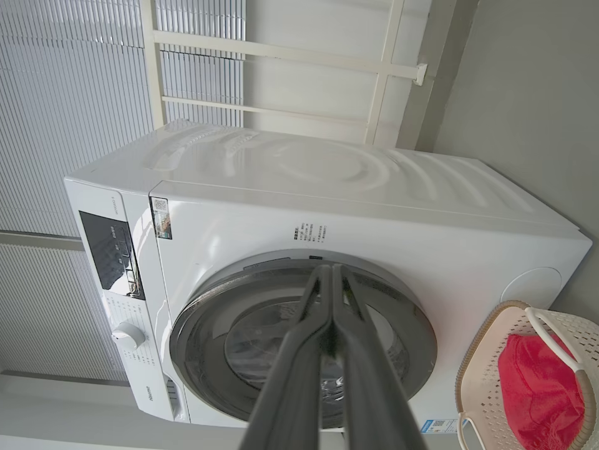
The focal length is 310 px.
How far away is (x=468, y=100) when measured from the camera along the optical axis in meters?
0.908

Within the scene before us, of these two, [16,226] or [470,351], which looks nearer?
[470,351]

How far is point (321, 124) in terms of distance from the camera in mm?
1183

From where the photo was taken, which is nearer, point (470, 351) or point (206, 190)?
point (206, 190)

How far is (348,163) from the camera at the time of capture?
607 mm

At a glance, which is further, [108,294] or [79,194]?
[108,294]

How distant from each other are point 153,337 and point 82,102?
1053 mm

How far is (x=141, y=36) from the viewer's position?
41.99 inches

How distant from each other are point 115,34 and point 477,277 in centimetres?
133.2

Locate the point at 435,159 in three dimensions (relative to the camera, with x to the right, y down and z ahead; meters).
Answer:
(0.319, -0.156, 0.699)

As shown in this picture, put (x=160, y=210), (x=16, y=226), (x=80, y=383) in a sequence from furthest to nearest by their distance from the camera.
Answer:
(x=80, y=383), (x=16, y=226), (x=160, y=210)

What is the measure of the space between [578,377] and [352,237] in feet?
1.047

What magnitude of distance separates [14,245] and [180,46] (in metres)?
1.272

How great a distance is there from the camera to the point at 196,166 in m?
0.528

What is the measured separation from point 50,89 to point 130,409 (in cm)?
172.7

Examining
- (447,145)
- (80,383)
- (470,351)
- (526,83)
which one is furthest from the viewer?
(80,383)

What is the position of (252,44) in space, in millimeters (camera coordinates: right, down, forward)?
(-157, -590, 997)

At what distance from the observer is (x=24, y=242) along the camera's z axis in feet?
4.851

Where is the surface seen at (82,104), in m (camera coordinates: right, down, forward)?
(-0.827, -0.459, 1.179)

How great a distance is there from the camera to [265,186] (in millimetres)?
479

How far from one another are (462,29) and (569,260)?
86.8cm

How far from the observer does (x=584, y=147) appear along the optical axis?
0.488 metres

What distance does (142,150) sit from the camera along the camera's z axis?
0.570 meters
